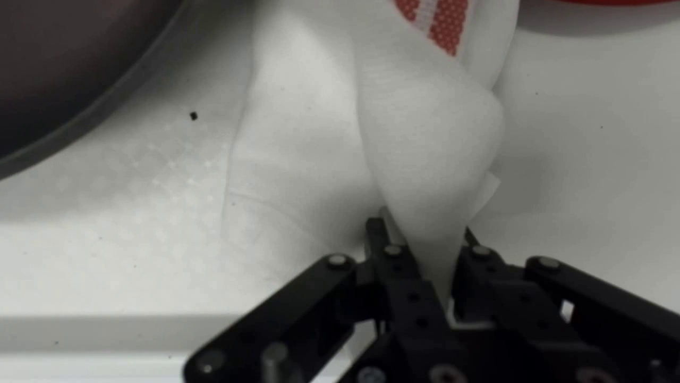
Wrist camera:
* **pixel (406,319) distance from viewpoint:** 9 centimeters
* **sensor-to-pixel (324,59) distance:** 14 centimeters
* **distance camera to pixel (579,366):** 7 centimeters
